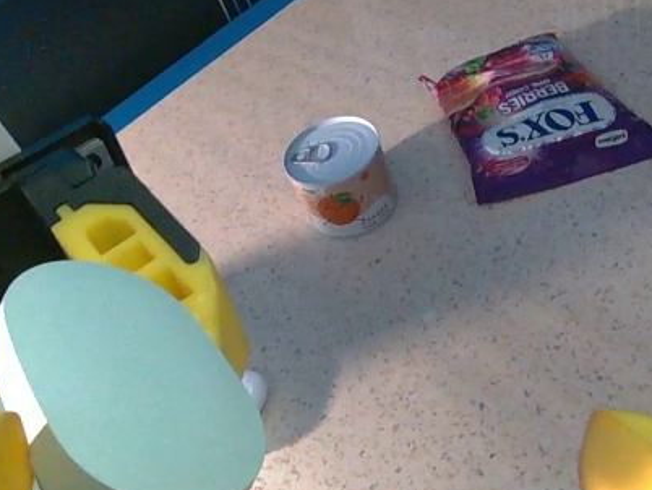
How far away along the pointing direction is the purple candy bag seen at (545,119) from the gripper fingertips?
37.9cm
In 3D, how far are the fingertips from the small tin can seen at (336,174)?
37.3cm
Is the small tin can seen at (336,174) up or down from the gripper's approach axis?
down
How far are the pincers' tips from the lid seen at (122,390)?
3.3cm
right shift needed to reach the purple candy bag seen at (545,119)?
yes
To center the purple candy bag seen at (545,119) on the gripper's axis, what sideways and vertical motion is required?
right by 18.0cm, down by 7.4cm
